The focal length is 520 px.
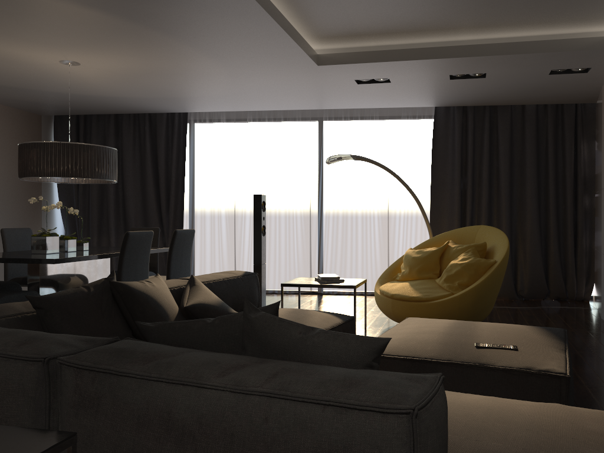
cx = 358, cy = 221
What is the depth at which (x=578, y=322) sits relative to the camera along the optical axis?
5352 mm

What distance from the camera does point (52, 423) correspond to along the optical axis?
148 cm

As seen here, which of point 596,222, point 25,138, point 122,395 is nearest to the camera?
point 122,395

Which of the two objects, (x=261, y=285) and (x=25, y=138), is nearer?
(x=261, y=285)

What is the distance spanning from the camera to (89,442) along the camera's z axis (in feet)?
4.45

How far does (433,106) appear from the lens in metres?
6.61

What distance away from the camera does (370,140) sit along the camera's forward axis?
23.6 feet

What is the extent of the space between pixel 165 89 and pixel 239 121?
5.49 ft

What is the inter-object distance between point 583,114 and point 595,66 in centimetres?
182

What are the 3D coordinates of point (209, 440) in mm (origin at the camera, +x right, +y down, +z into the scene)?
(-355, 518, 1228)

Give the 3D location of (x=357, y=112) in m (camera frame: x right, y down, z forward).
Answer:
(-0.02, -1.51, 7.21)

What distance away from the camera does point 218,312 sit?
2957mm

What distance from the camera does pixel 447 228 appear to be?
22.2ft

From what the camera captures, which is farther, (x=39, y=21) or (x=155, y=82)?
(x=155, y=82)

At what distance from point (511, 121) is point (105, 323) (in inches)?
218

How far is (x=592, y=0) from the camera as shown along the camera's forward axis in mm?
3835

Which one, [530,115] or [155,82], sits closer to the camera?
[155,82]

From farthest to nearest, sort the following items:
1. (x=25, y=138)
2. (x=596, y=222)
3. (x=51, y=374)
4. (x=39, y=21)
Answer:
(x=25, y=138) → (x=596, y=222) → (x=39, y=21) → (x=51, y=374)

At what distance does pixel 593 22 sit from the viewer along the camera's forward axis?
14.0 feet

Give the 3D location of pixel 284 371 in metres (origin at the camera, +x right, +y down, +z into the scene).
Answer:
(-0.19, 0.38, 1.30)

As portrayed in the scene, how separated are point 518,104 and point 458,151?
93 centimetres

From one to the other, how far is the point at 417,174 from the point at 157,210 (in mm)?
3719

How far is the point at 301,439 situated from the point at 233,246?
649cm
